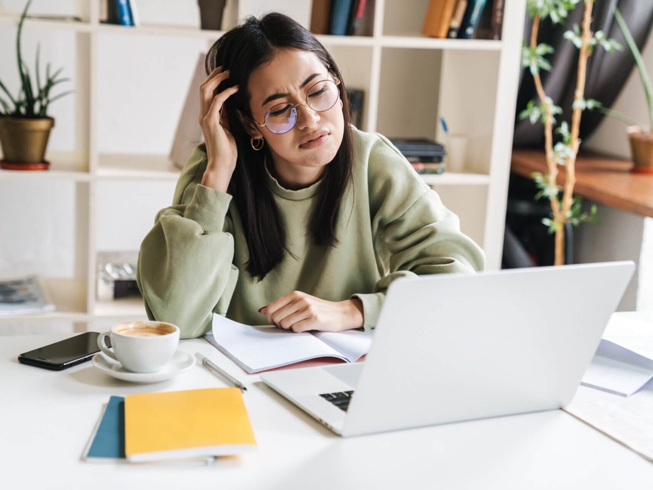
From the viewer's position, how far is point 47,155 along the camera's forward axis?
8.21ft

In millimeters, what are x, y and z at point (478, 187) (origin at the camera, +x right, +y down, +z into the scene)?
(526, -199, 2595)

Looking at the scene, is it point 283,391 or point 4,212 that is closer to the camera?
point 283,391

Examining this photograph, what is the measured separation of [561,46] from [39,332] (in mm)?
2262

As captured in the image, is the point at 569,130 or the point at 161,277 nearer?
the point at 161,277

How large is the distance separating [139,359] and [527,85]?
2.47 metres

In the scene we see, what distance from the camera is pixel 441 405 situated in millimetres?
856

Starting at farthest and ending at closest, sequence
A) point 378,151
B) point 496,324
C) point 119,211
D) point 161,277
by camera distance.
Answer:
1. point 119,211
2. point 378,151
3. point 161,277
4. point 496,324

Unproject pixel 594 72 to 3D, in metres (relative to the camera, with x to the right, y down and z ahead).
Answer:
(1.05, -0.68, 2.96)

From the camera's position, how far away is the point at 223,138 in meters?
1.44

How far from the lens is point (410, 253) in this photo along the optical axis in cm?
143

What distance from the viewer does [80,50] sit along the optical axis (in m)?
2.20

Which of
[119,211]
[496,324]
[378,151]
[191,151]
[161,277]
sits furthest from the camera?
[119,211]

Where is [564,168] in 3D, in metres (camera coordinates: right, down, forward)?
(0.89, -0.29, 2.83)

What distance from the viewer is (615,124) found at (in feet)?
10.1

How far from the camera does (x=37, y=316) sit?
2.24 m

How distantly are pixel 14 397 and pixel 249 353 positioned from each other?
0.33 meters

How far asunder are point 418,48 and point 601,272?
222 centimetres

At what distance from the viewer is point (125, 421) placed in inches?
32.5

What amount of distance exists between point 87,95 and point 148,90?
60 cm

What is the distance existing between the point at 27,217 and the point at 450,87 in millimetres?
1646

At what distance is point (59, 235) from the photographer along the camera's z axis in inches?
113

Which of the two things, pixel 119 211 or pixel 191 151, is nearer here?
pixel 191 151
